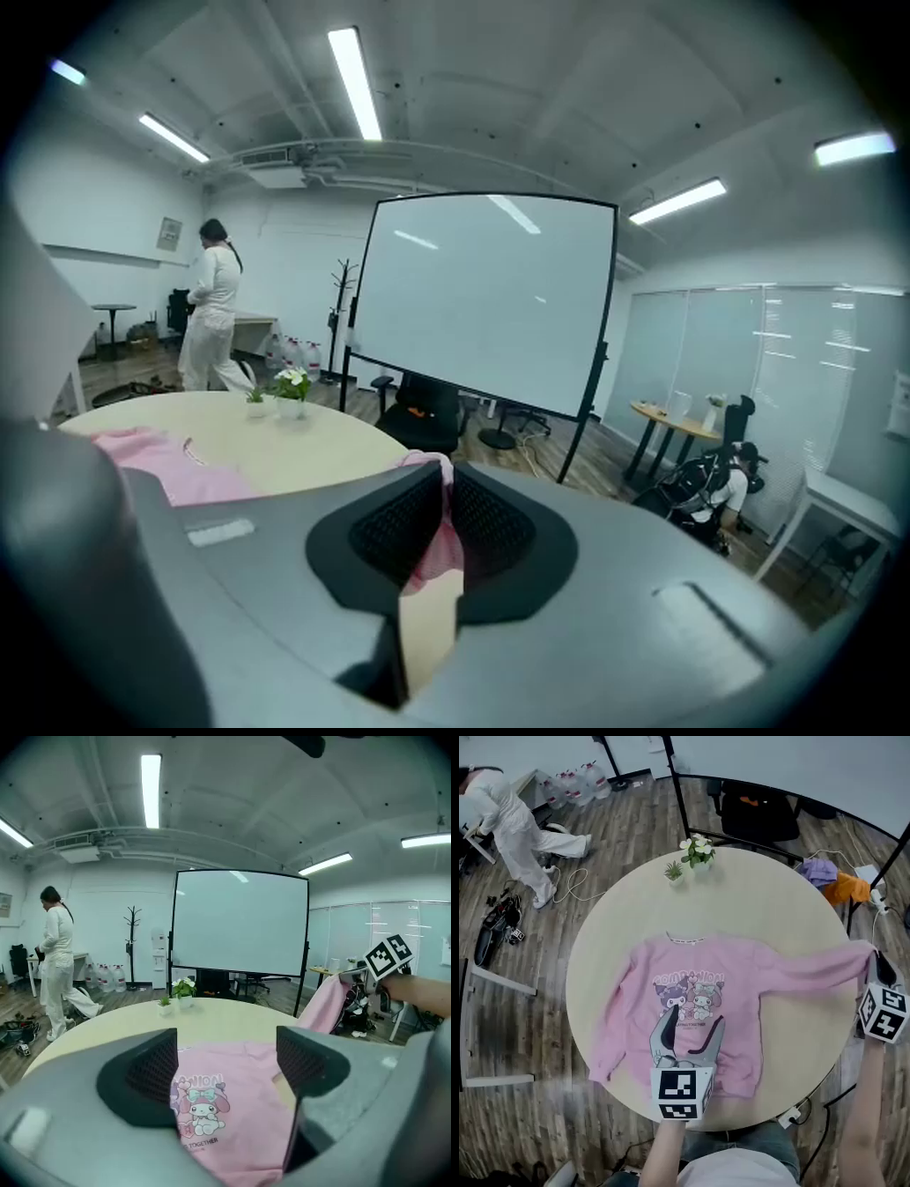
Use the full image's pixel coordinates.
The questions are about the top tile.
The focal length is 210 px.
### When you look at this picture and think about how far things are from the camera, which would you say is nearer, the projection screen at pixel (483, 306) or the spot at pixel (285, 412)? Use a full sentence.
Between the projection screen at pixel (483, 306) and the spot at pixel (285, 412), the one more in the foreground is the spot at pixel (285, 412).

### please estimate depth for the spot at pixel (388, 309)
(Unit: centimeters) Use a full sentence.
From where the picture was taken, the spot at pixel (388, 309) is about 104 cm away.

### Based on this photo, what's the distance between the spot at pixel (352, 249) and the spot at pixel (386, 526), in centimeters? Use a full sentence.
The distance of the spot at pixel (352, 249) from the spot at pixel (386, 526) is about 343 cm.

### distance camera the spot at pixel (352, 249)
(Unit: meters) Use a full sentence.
The spot at pixel (352, 249) lies at roughly 2.76 m from the camera.

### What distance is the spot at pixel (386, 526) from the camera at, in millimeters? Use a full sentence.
From where the picture was taken, the spot at pixel (386, 526) is about 64 mm away.

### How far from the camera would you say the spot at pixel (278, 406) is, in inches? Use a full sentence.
The spot at pixel (278, 406) has a depth from the camera of 20 in.

